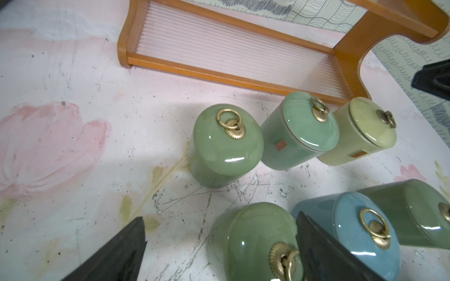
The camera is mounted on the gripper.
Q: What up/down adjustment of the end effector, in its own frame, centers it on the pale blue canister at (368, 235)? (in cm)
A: 5.0 centimeters down.
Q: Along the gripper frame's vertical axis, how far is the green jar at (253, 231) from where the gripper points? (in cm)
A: 2.7 centimeters down.
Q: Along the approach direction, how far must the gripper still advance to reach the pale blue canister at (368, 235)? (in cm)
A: ~2.6 centimeters.
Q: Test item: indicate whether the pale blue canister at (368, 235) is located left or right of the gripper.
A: Right.
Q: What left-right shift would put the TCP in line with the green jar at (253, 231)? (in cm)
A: 2.4 centimeters to the right.
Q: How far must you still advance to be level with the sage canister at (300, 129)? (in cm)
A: ~9.8 centimeters.
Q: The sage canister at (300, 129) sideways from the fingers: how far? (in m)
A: 0.088 meters to the right.
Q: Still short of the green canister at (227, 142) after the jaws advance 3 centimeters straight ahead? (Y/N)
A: Y.
